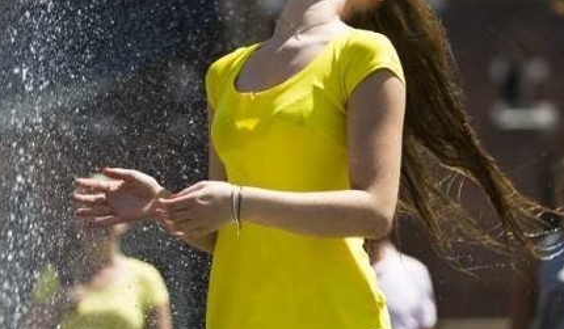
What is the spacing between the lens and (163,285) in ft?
33.3

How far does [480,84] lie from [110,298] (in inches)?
1288

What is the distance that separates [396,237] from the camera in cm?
907

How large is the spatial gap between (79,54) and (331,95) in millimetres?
4467

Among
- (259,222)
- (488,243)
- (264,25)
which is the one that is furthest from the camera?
(264,25)

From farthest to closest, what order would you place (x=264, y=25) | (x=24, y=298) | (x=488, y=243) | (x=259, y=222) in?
(x=264, y=25), (x=24, y=298), (x=488, y=243), (x=259, y=222)

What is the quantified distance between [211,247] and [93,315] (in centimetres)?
277

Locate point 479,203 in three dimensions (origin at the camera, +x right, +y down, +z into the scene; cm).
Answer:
(38, 7, 873)

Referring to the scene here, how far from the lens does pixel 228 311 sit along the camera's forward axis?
23.0 ft

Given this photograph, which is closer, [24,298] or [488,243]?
[488,243]

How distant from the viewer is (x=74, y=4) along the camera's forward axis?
11.4 meters

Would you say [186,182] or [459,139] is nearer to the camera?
[459,139]

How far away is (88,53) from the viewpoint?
11463 millimetres

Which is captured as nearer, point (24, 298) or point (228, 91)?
point (228, 91)

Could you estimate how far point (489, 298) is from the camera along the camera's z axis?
129 ft

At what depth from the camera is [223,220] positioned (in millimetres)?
6734

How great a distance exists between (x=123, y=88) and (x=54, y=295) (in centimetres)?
131

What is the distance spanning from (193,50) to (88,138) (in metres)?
3.16

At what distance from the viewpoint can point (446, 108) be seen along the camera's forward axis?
25.2 feet

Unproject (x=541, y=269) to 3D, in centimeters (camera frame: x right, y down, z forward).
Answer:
(75, 31, 1333)

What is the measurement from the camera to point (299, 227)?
679 centimetres

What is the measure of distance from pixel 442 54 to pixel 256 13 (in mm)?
10648

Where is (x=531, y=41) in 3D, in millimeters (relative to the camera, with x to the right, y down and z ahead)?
(1989, -981, 36476)
